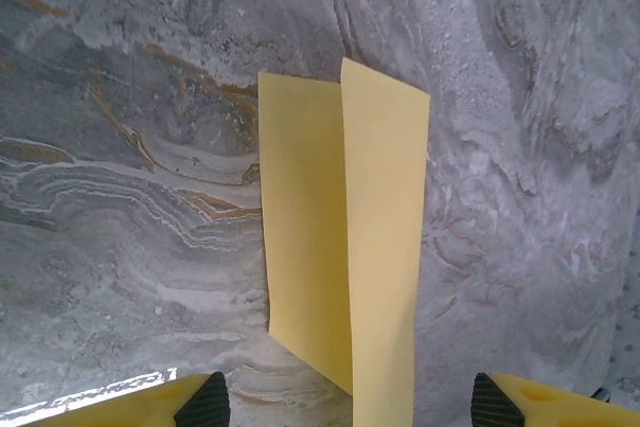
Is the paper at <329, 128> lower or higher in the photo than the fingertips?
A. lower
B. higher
B
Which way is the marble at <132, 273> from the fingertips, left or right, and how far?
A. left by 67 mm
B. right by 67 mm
A
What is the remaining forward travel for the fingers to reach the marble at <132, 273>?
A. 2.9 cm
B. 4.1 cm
B
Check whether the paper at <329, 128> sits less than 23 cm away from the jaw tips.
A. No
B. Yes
B
